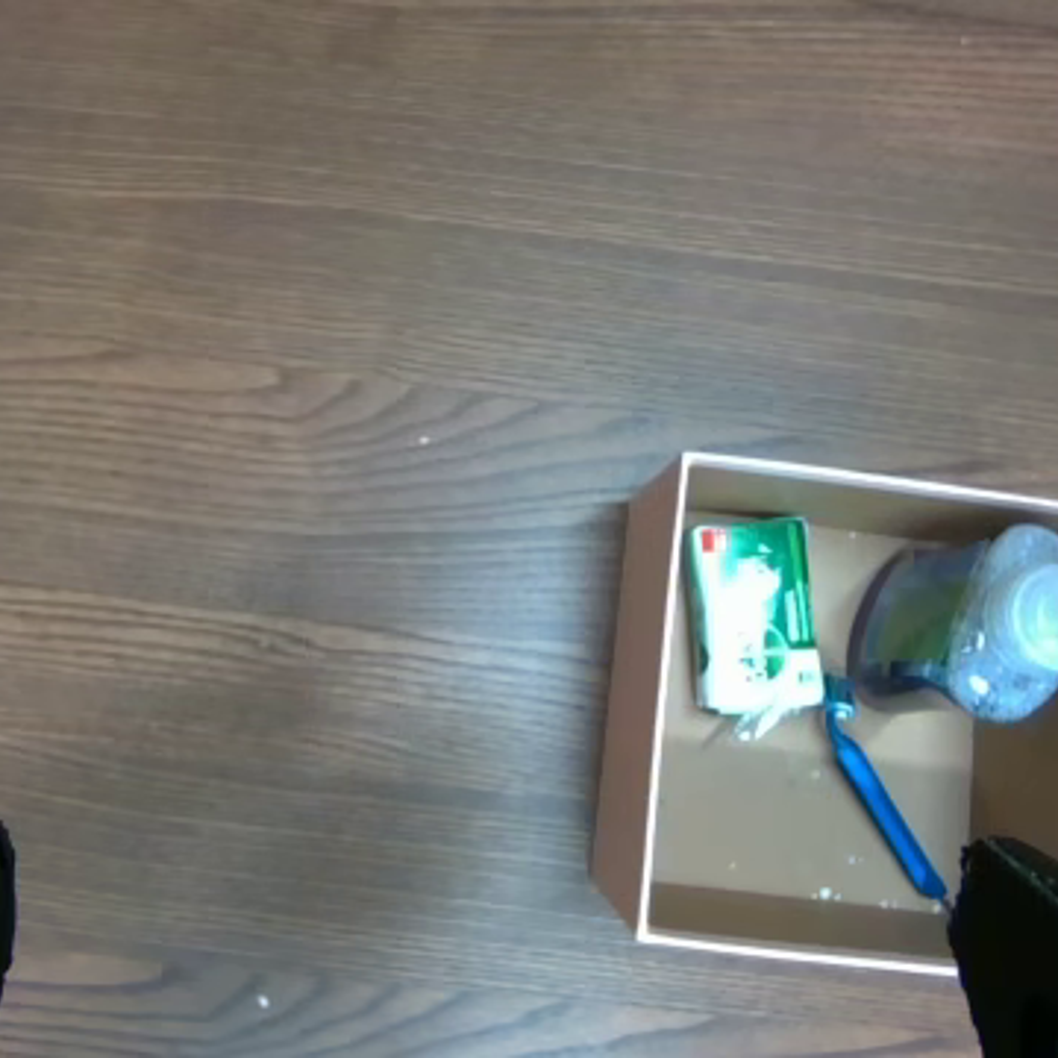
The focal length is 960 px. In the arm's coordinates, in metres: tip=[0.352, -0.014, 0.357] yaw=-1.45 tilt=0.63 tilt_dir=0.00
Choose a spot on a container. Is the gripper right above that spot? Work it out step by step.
Container: pixel (786, 927)
Spot straight below the gripper: (425, 729)
Error right in the image ≈ 0.146 m
Error up in the image ≈ -0.076 m
Image right, in the arm's axes = (cos(yaw), sin(yaw)) = (cos(-1.45), sin(-1.45)) = (0.121, -0.993)
Image up, in the arm's axes = (-sin(yaw), cos(yaw)) = (0.993, 0.121)
Move = error right * image right + error up * image up = 0.146 * (0.121, -0.993) + (-0.076) * (0.993, 0.121) = (-0.058, -0.154) m
Goal = tip + move = (0.352, -0.014) + (-0.058, -0.154) = (0.294, -0.168) m
Distance to move = sqrt((-0.058)^2 + (-0.154)^2) = 0.165 m
Lined up (within 0.02 m)? 0.165 >= 0.02, so no
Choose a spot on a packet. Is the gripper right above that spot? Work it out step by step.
Packet: pixel (753, 612)
Spot straight below the gripper: (425, 729)
Error right in the image ≈ 0.150 m
Error up in the image ≈ 0.054 m
Image right, in the arm's axes = (cos(yaw), sin(yaw)) = (cos(-1.45), sin(-1.45)) = (0.121, -0.993)
Image up, in the arm's axes = (-sin(yaw), cos(yaw)) = (0.993, 0.121)
Move = error right * image right + error up * image up = 0.150 * (0.121, -0.993) + 0.054 * (0.993, 0.121) = (0.072, -0.142) m
Goal = tip + move = (0.352, -0.014) + (0.072, -0.142) = (0.424, -0.156) m
Distance to move = sqrt(0.072^2 + (-0.142)^2) = 0.159 m
Lined up (within 0.02 m)? 0.159 >= 0.02, so no
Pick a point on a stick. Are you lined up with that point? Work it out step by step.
Stick: pixel (880, 800)
Spot straight below the gripper: (425, 729)
Error right in the image ≈ 0.216 m
Error up in the image ≈ -0.032 m
Image right, in the arm's axes = (cos(yaw), sin(yaw)) = (cos(-1.45), sin(-1.45)) = (0.121, -0.993)
Image up, in the arm's axes = (-sin(yaw), cos(yaw)) = (0.993, 0.121)
Move = error right * image right + error up * image up = 0.216 * (0.121, -0.993) + (-0.032) * (0.993, 0.121) = (-0.006, -0.218) m
Goal = tip + move = (0.352, -0.014) + (-0.006, -0.218) = (0.346, -0.232) m
Distance to move = sqrt((-0.006)^2 + (-0.218)^2) = 0.218 m
Lined up (within 0.02 m)? 0.218 >= 0.02, so no
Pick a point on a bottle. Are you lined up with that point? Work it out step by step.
Bottle: pixel (1009, 615)
Spot straight below the gripper: (425, 729)
Error right in the image ≈ 0.215 m
Error up in the image ≈ 0.046 m
Image right, in the arm's axes = (cos(yaw), sin(yaw)) = (cos(-1.45), sin(-1.45)) = (0.121, -0.993)
Image up, in the arm's axes = (-sin(yaw), cos(yaw)) = (0.993, 0.121)
Move = error right * image right + error up * image up = 0.215 * (0.121, -0.993) + 0.046 * (0.993, 0.121) = (0.072, -0.208) m
Goal = tip + move = (0.352, -0.014) + (0.072, -0.208) = (0.424, -0.222) m
Distance to move = sqrt(0.072^2 + (-0.208)^2) = 0.220 m
Lined up (within 0.02 m)? 0.220 >= 0.02, so no
